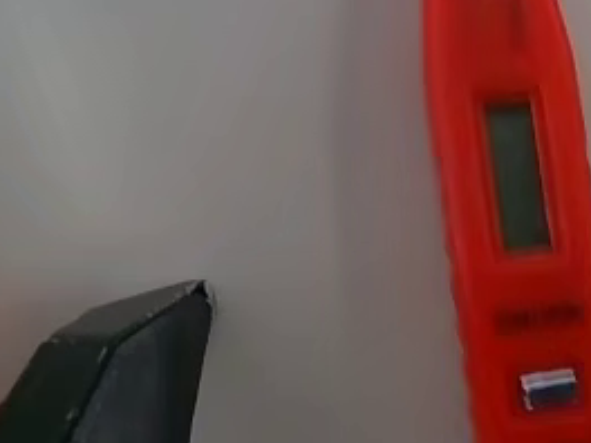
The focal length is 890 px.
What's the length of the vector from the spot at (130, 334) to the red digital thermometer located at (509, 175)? 4 centimetres
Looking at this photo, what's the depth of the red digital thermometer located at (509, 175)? 9 centimetres
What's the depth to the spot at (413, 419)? 10 centimetres
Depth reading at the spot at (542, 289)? 9 centimetres
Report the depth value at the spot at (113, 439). 8 centimetres
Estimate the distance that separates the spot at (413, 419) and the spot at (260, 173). 3 centimetres
